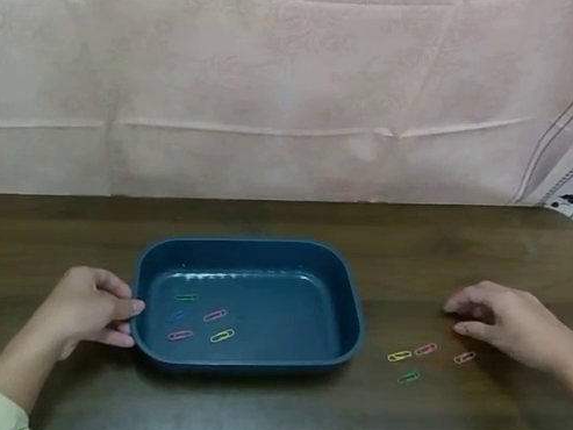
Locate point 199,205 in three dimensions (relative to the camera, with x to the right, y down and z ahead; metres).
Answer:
(-0.125, -0.014, 0.781)

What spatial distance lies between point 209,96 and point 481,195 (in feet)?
1.434

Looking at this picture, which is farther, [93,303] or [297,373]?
[297,373]

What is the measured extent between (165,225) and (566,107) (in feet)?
1.738

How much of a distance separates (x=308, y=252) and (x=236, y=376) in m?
0.173

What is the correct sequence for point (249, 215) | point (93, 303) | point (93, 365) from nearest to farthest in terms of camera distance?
point (93, 303), point (93, 365), point (249, 215)

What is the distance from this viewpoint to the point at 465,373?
2.215ft

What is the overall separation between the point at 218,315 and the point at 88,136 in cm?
27.9

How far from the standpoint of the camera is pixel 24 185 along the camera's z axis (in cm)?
70.9

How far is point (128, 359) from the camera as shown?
0.612 meters

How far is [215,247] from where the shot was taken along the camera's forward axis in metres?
0.669

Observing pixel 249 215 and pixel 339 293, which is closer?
pixel 339 293

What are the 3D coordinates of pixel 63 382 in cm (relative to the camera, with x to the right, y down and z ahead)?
(-23.6, 19.6, 58.0)

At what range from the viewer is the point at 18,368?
44.4cm

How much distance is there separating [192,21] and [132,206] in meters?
0.347

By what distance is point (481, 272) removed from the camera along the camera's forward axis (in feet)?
2.538

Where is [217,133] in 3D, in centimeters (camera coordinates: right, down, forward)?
(-8.2, -10.7, 64.6)

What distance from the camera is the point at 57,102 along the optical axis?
1.878 ft

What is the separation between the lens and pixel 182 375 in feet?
2.009

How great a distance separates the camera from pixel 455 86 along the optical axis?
62.7cm

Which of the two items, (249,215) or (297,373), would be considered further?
(249,215)

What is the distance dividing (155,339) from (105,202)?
9.76 inches

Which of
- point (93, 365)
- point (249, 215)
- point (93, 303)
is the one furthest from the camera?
point (249, 215)
